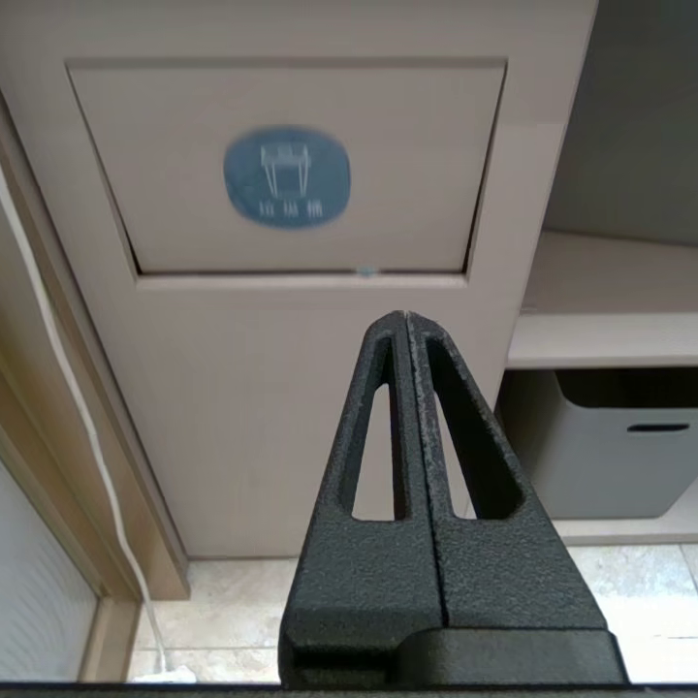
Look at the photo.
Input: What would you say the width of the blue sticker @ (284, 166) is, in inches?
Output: Best guess: 3.8 inches.
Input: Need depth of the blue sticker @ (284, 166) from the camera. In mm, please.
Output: That's 491 millimetres.
